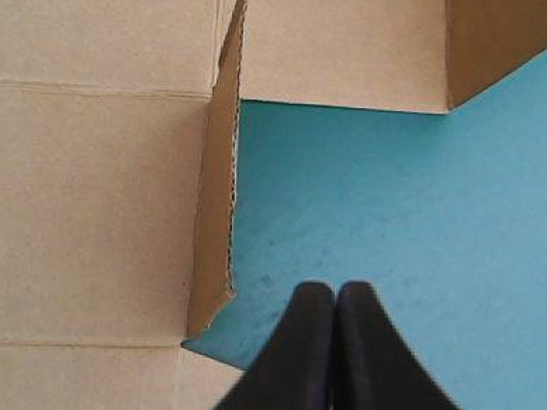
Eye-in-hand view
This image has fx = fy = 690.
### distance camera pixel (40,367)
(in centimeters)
26.2 centimeters

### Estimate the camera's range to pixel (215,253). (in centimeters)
22.2 centimeters

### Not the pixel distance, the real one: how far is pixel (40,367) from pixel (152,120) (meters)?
0.101 meters

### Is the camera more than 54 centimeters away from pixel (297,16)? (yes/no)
no

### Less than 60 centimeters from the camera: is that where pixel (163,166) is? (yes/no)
yes

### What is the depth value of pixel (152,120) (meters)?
0.285 meters

